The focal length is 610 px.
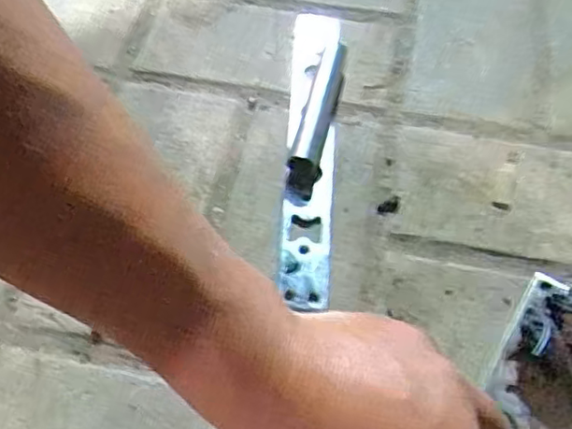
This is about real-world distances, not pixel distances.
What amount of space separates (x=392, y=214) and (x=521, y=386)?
12.1cm

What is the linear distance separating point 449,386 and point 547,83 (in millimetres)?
288

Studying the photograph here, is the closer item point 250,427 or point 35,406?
point 250,427

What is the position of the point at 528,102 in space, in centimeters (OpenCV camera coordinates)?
(17.0, -7.9, 42.9)

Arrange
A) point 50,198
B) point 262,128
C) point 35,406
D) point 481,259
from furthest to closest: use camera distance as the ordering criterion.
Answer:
point 262,128, point 481,259, point 35,406, point 50,198

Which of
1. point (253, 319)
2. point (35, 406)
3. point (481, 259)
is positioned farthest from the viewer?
point (481, 259)

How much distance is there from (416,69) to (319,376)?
296 millimetres

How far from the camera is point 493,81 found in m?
0.44

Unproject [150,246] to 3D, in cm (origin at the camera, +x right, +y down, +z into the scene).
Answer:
(-4.1, 1.0, 18.3)

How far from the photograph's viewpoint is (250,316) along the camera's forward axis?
20.9 cm

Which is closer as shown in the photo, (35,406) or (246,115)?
(35,406)

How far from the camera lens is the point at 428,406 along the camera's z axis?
22.5 centimetres

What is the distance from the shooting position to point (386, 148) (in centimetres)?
40.9

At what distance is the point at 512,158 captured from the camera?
1.321ft

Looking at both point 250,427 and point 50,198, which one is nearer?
point 50,198

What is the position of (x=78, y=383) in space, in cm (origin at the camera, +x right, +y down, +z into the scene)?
(-11.1, 9.1, 32.3)

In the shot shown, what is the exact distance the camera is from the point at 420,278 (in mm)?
356

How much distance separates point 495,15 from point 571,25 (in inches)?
2.23

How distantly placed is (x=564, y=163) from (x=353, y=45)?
0.557ft

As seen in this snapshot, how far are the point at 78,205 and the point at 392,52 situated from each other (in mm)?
334

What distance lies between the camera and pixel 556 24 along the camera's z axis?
46.6cm

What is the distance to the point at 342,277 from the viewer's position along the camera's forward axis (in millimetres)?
357

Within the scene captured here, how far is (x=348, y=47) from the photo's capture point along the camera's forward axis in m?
0.45
